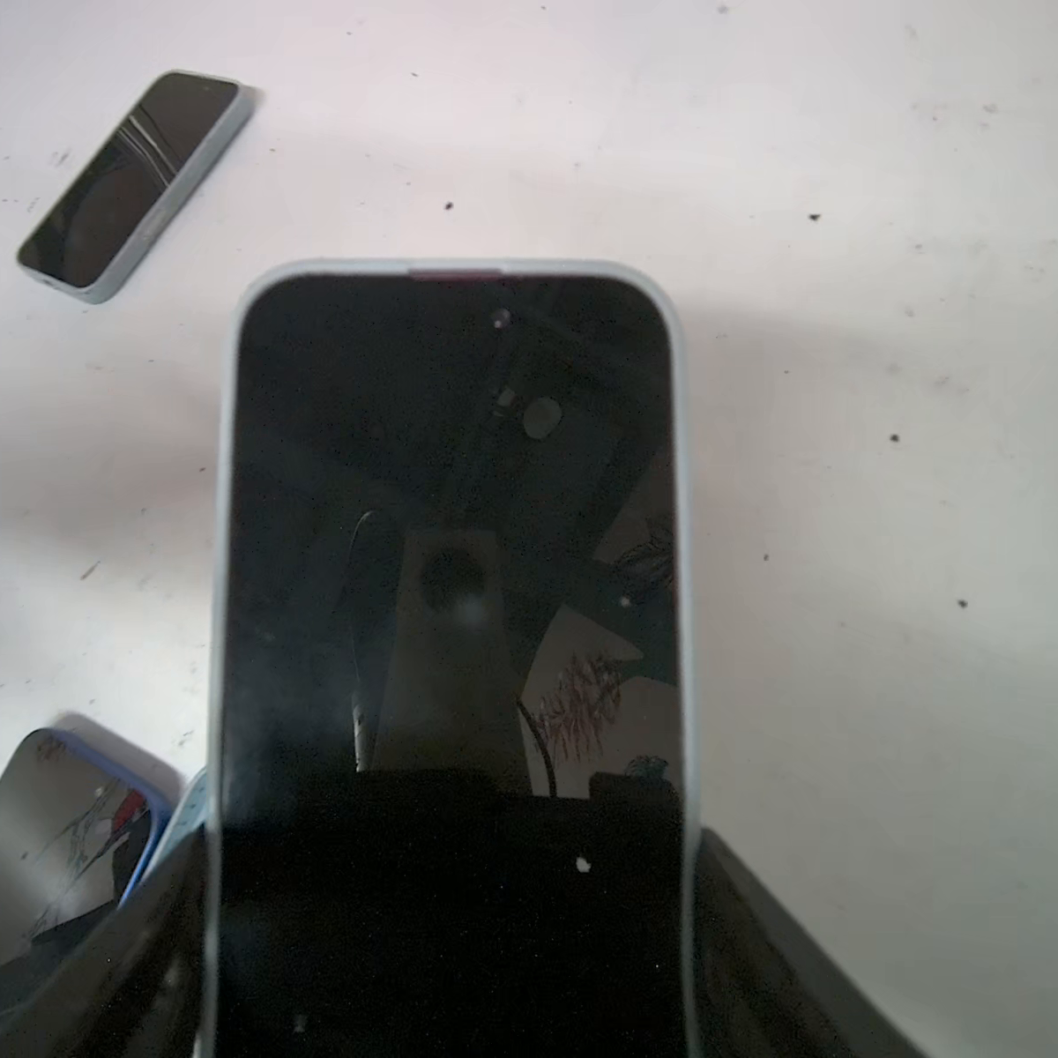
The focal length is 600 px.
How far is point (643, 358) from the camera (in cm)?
9.3
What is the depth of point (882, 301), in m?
0.217
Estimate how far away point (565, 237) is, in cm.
26.2
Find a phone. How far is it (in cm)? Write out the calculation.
Pixel: (85, 248)
Edges: (54, 287), (217, 79)
Apparent span = sqrt((217 - 54)**2 + (287 - 79)**2) = 264 px
Real span ~ 14.9 cm
Distance from the camera = focal length * real span / apparent span = 600 * 14.9 / 264 = 33.9 cm
